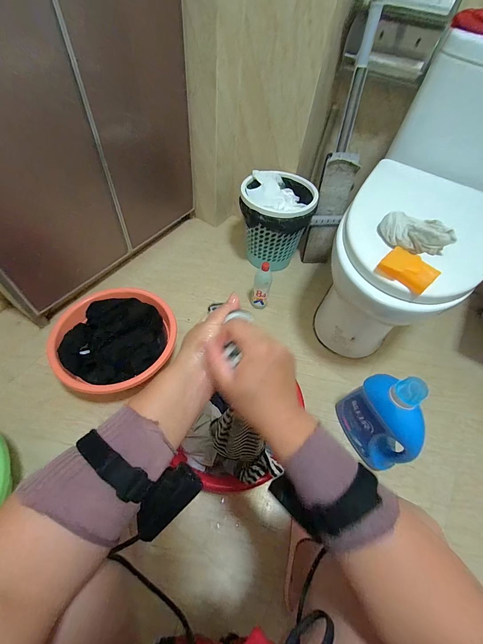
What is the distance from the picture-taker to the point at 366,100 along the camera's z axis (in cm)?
94.3

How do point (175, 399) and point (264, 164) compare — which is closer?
point (175, 399)

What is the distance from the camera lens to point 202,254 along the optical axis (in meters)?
1.17

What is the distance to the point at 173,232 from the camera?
120.6 cm

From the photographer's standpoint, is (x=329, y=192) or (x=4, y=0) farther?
(x=329, y=192)

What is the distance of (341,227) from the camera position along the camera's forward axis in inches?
27.42

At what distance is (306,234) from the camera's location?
107.5 cm

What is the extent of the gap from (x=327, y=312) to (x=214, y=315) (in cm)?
64.1

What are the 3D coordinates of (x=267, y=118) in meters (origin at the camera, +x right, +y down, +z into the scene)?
(0.087, -0.684, 0.931)

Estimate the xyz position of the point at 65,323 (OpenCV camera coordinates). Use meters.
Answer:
(-0.508, 0.006, 0.799)

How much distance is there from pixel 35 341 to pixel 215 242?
755mm

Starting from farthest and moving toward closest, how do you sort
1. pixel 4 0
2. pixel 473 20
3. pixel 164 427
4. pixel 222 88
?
1. pixel 222 88
2. pixel 473 20
3. pixel 4 0
4. pixel 164 427

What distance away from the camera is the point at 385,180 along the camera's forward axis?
2.542ft

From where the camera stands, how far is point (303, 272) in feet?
3.74

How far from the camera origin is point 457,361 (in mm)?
986

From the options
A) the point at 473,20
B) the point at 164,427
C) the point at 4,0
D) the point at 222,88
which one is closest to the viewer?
the point at 164,427

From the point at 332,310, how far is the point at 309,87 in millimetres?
659

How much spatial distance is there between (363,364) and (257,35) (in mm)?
1049

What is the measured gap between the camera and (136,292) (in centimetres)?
88.2

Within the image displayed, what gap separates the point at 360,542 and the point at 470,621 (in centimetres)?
8.2

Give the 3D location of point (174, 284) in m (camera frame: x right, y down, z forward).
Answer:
(-0.260, -0.146, 1.076)

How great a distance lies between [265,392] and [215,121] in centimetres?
98.5
